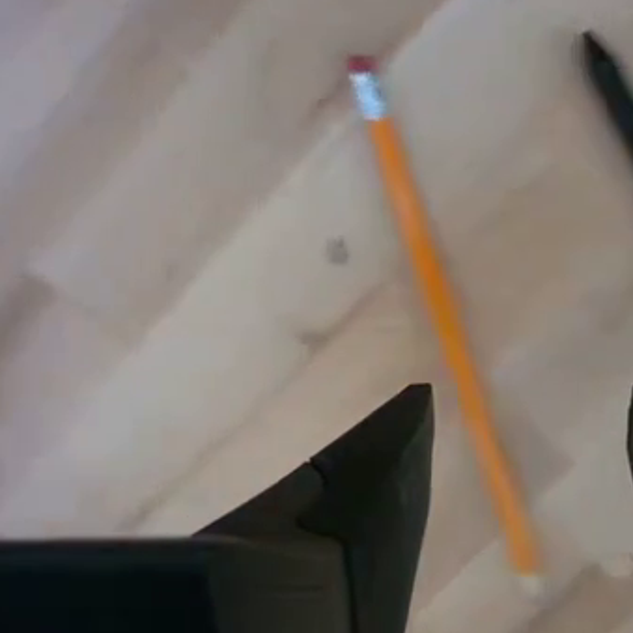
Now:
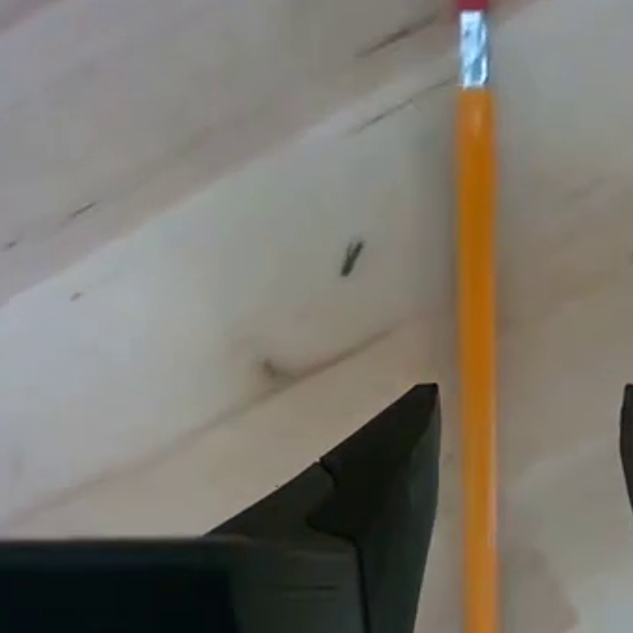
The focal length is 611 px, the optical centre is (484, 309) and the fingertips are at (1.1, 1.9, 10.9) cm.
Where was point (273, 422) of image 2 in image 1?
[321, 376]
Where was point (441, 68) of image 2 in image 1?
[354, 113]
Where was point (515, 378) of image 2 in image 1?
[466, 303]
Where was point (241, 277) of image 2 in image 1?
[273, 282]
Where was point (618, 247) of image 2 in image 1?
[509, 189]
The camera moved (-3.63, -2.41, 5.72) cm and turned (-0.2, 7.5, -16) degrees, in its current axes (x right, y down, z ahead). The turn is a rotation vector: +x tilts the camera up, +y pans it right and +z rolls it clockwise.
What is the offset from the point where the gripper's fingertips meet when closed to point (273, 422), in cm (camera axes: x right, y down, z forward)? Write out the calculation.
Match in image 1: (321, 376)
Lens distortion: small
Corrected for the turn = (321, 376) rotated by (0.2, -7.5, 16) degrees = (220, 316)
Disparity in y = 316 - 422 = -106 px
Pixels from centre = 316 - 309 = 7 px
Depth = (focal length * move down - pixels from centre * move ahead) / disparity = (611 * (-2.41) - 7 * 5.72) / (-106) = (-1472.51 - 40.04) / (-106) = -1512.55 / (-106) = 14.3 cm
Right of the camera = (x - centre x) * depth / focal length = (273 - 484) * 14.3 / 611 = -4.9 cm
Down from the camera = (y - centre y) * depth / focal length = (422 - 309) * 14.3 / 611 = 2.6 cm
From the fingertips = (right, down, depth) - fingertips = (-4.9, 2.6, 14.3) - (1.1, 1.9, 10.9) = (-6.0, 0.7, 3.4) cm
Is that point where the fingertips would close? no
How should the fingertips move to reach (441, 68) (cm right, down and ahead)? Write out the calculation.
Match in image 1: (354, 113)
Lens distortion: small
Corrected for the turn = (354, 113) rotated by (0.2, -7.5, 16) degrees = (331, 64)
Disparity in x = 331 - 441 = -110 px
Pixels from centre = 331 - 484 = -153 px
Depth = (focal length * move right - pixels from centre * move ahead) / disparity = (611 * (-3.63) - (-153) * 5.72) / (-110) = (-2217.93 - (-875.16)) / (-110) = -1342.77 / (-110) = 12.2 cm
Right of the camera = (x - centre x) * depth / focal length = (441 - 484) * 12.2 / 611 = -0.9 cm
Down from the camera = (y - centre y) * depth / focal length = (68 - 309) * 12.2 / 611 = -4.8 cm
From the fingertips = (right, down, depth) - fingertips = (-0.9, -4.8, 12.2) - (1.1, 1.9, 10.9) = (-2.0, -6.7, 1.3) cm
Is that point where the fingertips would close? no
